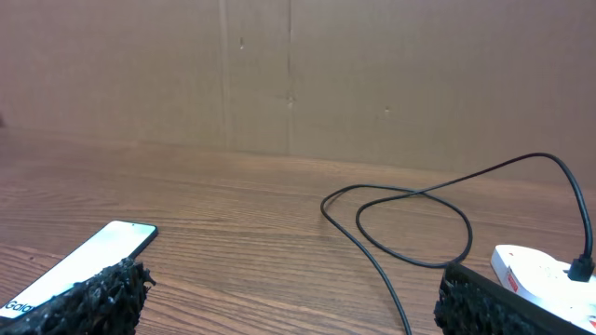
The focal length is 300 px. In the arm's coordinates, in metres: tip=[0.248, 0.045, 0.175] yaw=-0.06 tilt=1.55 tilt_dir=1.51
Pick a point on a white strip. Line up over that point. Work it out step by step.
White strip: pixel (535, 271)
Spot straight below the gripper: below the image
Gap right in the image ≈ 0.229 m
Gap up in the image ≈ 0.145 m
Image right, in the arm's axes = (cos(yaw), sin(yaw)) = (cos(-0.06), sin(-0.06)) = (0.998, -0.060)
Image up, in the arm's axes = (-sin(yaw), cos(yaw)) = (0.060, 0.998)
Move = gap right × image right + gap up × image up = 0.229 × (0.998, -0.060) + 0.145 × (0.060, 0.998) = (0.237, 0.131) m
New position = tip + move = (0.248, 0.045) + (0.237, 0.131) = (0.485, 0.176) m
Distance to move = √(0.237² + 0.131²) = 0.271 m
Lined up before moving (within 0.02 m)? 0.271 ≥ 0.02, so no
